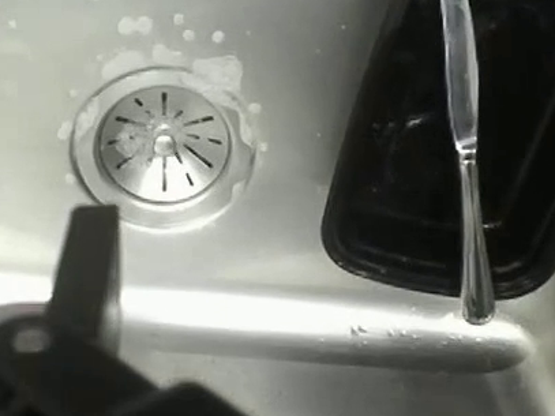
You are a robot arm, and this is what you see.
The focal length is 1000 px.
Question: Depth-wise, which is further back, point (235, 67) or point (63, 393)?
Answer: Point (235, 67) is deeper.

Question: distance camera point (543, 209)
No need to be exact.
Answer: Somewhere near 0.63 metres.

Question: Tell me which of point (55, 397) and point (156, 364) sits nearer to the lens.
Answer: Point (55, 397), it seems.

